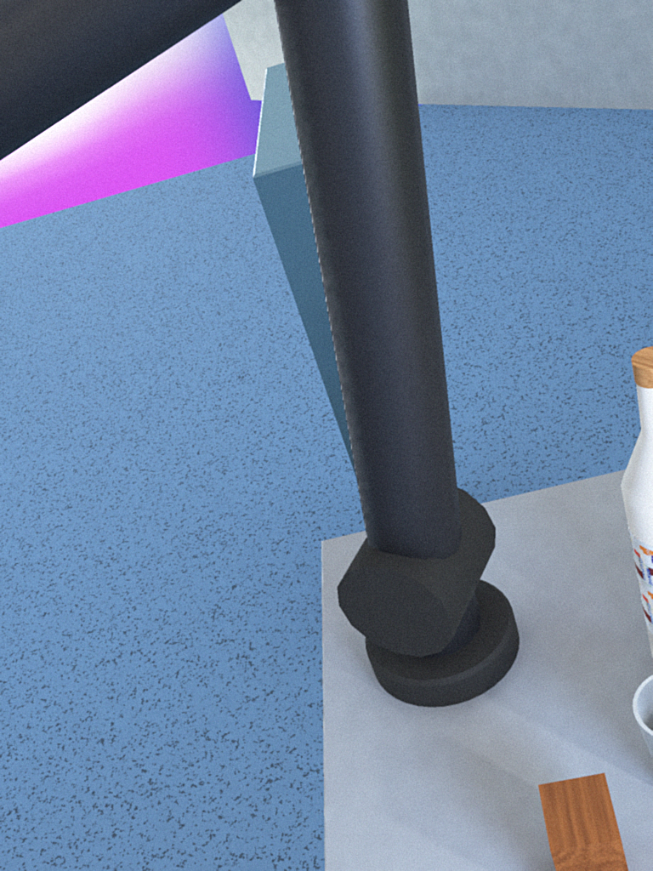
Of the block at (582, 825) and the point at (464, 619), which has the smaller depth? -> the block at (582, 825)
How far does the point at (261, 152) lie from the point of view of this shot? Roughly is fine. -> 176 cm
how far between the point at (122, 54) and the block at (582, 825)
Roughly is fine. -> 59 cm
